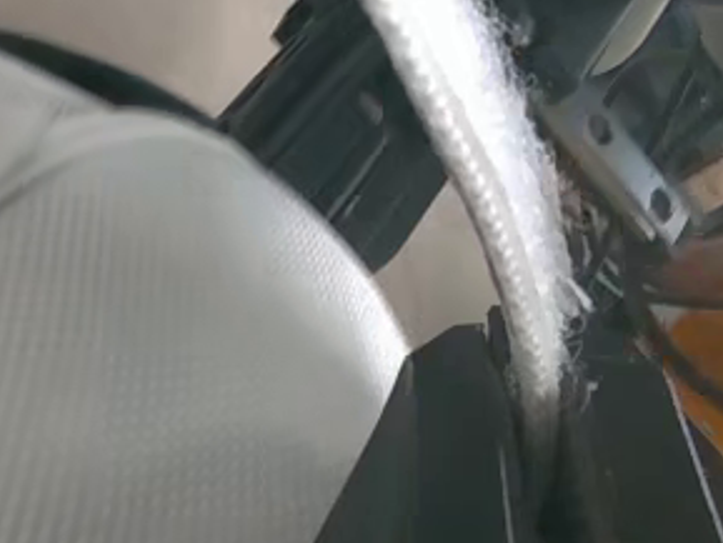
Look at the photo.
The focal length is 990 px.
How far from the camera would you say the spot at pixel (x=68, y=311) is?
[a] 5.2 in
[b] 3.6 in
b
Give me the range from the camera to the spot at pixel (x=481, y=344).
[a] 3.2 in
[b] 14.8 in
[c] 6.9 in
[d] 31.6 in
a
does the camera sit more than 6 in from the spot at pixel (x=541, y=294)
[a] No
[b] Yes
a
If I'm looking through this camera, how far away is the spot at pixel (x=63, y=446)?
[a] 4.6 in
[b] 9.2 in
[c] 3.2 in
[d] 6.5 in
c
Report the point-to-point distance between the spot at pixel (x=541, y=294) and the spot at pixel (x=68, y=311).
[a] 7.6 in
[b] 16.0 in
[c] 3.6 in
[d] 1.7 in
d
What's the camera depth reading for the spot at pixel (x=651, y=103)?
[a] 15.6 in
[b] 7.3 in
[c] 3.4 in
b
